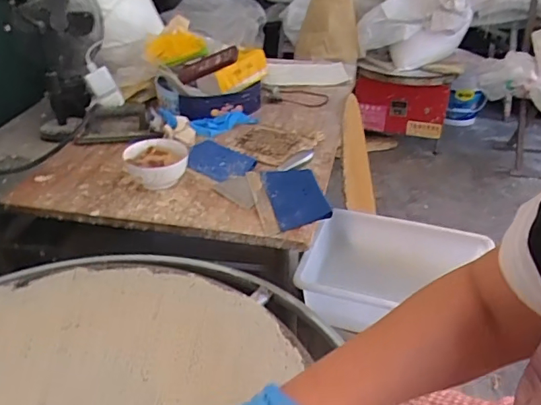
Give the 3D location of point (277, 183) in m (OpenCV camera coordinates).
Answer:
(0.014, -0.037, 0.943)

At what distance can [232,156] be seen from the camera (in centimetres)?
101.7

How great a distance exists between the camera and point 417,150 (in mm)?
2150

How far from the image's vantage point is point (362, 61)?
1.99 meters

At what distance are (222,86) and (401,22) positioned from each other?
0.96 meters

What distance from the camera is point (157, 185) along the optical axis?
3.048ft

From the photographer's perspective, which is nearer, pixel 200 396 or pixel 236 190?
pixel 200 396

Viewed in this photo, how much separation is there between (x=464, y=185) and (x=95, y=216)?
1522 mm

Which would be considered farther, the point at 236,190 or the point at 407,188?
the point at 407,188

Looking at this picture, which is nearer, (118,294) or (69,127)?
(118,294)

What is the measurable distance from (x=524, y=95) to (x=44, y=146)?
5.448ft

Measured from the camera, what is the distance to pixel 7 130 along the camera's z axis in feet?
4.06

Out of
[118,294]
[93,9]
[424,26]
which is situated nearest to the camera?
[118,294]

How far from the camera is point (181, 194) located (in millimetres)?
930

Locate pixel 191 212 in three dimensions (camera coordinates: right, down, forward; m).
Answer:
(-0.139, 0.017, 0.884)

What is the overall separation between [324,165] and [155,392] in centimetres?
58.8

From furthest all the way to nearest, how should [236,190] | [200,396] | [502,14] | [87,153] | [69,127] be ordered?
[502,14] > [69,127] > [87,153] > [236,190] > [200,396]

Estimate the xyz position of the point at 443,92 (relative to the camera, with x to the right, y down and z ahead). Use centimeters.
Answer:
(71.6, -45.8, 204.3)

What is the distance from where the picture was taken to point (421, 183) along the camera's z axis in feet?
6.50

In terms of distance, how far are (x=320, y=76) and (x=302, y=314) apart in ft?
3.05

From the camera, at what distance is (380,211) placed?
1.94m

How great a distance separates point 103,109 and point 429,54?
128.9 centimetres

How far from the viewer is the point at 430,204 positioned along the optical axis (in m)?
1.88
